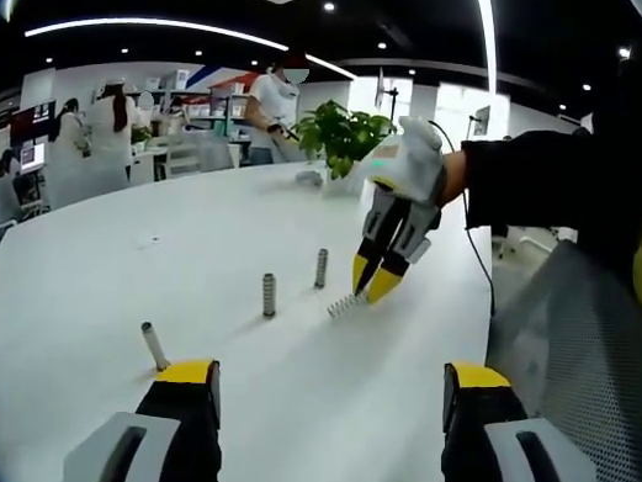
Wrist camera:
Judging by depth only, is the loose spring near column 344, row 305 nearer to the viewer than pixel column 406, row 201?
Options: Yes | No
No
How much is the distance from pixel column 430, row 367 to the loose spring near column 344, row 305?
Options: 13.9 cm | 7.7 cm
13.9 cm
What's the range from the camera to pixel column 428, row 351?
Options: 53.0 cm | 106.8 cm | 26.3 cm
26.3 cm
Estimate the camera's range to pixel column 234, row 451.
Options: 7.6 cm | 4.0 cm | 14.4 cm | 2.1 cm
14.4 cm
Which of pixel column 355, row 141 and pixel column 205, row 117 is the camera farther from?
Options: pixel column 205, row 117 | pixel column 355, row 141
pixel column 205, row 117
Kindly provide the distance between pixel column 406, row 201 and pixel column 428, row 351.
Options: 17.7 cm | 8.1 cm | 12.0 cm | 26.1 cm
17.7 cm
